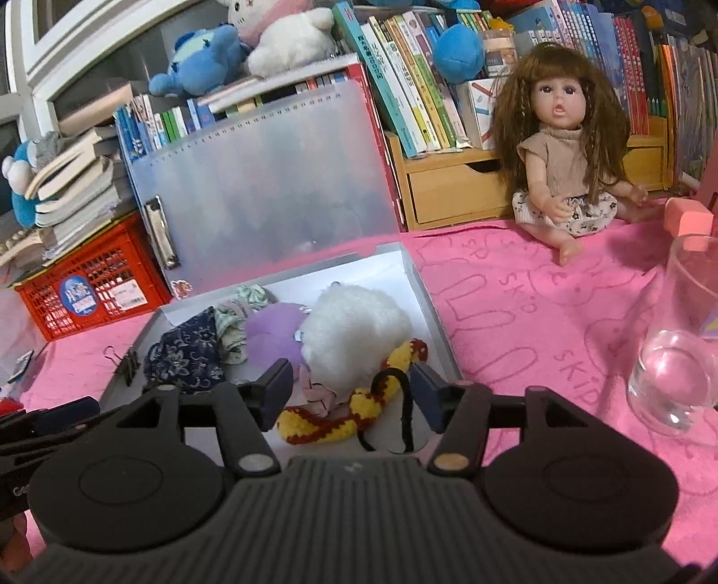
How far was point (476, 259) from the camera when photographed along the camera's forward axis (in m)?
0.337

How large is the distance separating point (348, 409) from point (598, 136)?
0.385 metres

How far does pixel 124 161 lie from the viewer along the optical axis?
36.1 centimetres

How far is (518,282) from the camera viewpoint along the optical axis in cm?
28.6

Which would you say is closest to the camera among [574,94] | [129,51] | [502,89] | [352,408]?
[352,408]

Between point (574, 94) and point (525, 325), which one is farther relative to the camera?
point (574, 94)

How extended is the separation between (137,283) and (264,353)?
1.044ft

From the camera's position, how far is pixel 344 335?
0.221 m

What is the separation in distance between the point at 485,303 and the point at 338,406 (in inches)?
6.12

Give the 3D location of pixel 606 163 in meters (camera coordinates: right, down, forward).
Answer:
(0.299, -0.145, 0.294)

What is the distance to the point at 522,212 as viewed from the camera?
0.330 meters

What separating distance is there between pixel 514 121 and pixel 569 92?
0.262 ft

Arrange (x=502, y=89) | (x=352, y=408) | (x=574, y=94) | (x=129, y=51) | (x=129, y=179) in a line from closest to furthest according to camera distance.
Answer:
(x=352, y=408)
(x=574, y=94)
(x=502, y=89)
(x=129, y=179)
(x=129, y=51)

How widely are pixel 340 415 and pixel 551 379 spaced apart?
0.143 meters

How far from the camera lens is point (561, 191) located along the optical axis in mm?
317

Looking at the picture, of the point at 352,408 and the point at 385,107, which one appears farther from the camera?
the point at 385,107

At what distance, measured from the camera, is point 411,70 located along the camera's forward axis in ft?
1.285

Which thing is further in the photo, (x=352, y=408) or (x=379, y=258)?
(x=379, y=258)

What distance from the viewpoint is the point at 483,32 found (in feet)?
1.081

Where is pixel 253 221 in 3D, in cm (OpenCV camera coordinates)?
(-12.9, -8.1, 40.6)

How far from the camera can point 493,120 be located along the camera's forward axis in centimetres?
36.1

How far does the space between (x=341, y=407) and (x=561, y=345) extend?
165 mm

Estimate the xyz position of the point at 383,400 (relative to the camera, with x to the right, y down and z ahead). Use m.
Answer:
(0.018, 0.070, 0.196)
